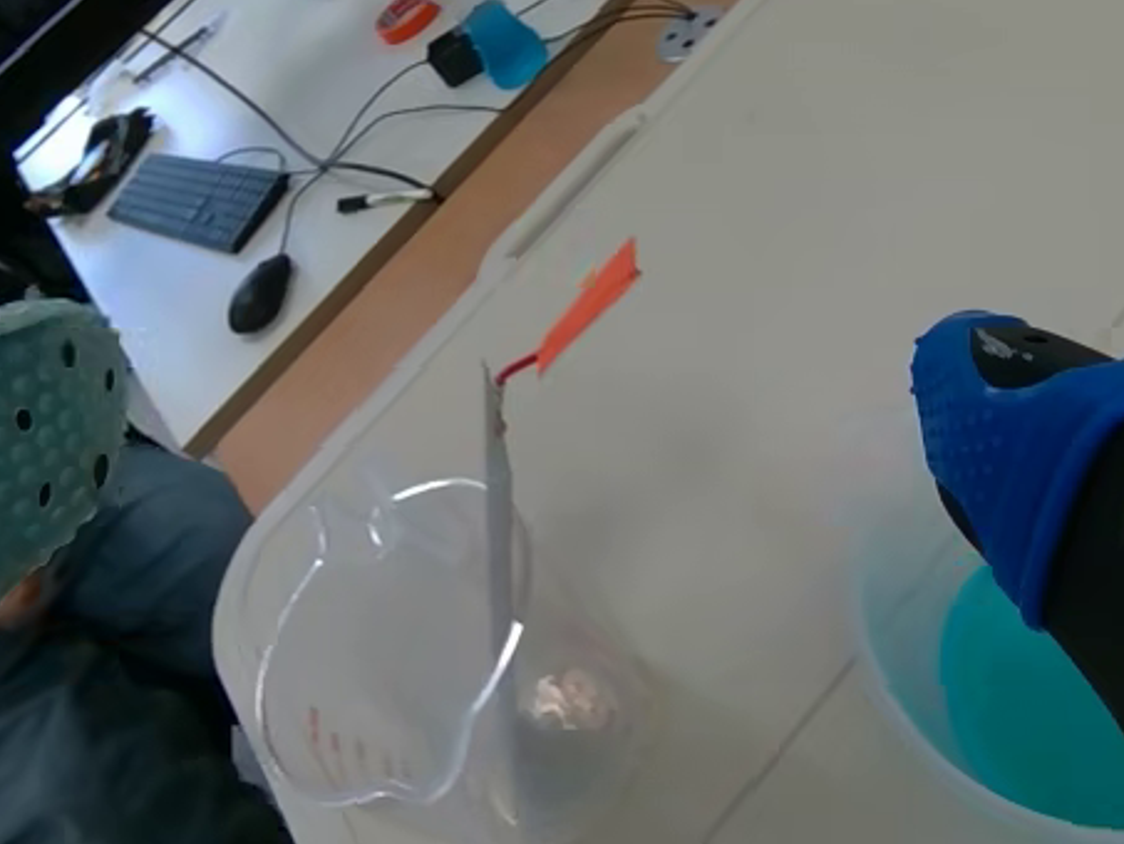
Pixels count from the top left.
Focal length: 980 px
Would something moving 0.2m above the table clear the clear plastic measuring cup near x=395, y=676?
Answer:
yes
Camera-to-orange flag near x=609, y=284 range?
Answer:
0.43m
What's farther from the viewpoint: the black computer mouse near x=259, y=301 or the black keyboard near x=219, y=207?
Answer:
the black keyboard
